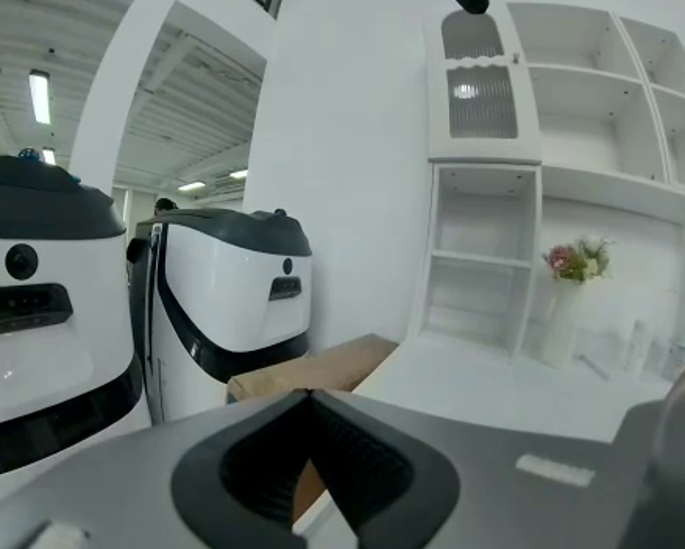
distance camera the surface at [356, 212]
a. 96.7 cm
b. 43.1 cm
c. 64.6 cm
a
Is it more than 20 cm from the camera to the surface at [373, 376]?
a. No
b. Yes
b
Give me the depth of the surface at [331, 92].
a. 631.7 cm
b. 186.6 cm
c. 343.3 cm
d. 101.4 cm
d
